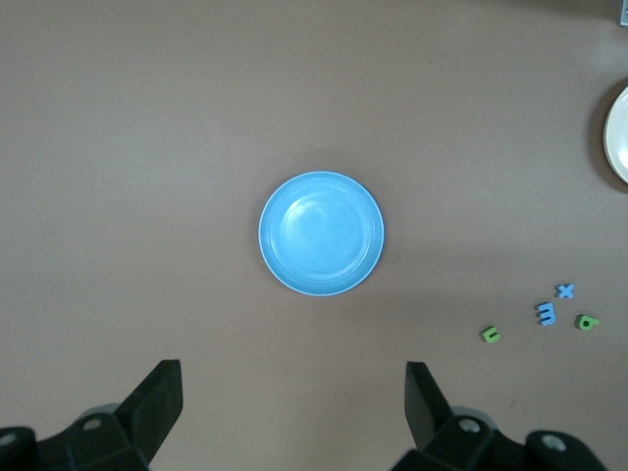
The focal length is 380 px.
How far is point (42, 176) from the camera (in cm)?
60.9
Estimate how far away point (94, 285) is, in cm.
62.7
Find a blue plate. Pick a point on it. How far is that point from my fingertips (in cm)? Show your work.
Where the fingertips would meet: at (293, 383), depth ≈ 16.4 cm
Blue plate: at (321, 223), depth ≈ 62.4 cm
Forward = object depth − fingertip depth = 62.4 − 16.4 = 46.0 cm
Right of the fingertips ≈ 1.7 cm
Down from the fingertips ≈ -8.9 cm
Straight-line distance = √(forward² + right² + down²) = √(46.0² + 1.7² + (-8.9)²) = 46.9 cm
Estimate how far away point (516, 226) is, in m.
0.64
